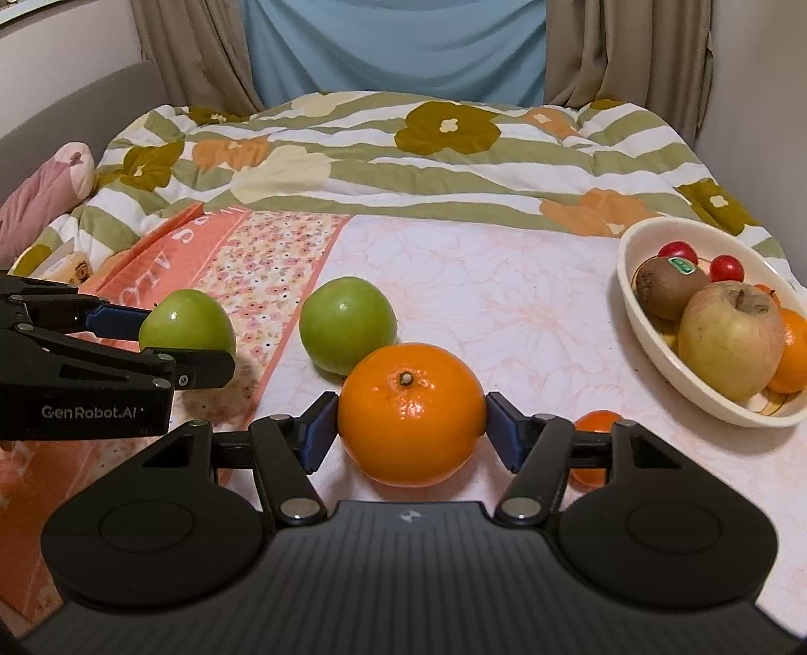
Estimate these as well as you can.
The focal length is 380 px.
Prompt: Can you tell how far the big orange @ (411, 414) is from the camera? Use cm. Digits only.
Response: 11.6

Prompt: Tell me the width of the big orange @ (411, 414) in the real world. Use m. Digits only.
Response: 0.052

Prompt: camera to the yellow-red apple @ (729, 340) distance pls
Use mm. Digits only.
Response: 138

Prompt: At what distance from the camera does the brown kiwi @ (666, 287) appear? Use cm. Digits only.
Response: 19.3

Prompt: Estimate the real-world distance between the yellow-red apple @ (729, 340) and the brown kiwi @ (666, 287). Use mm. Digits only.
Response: 62

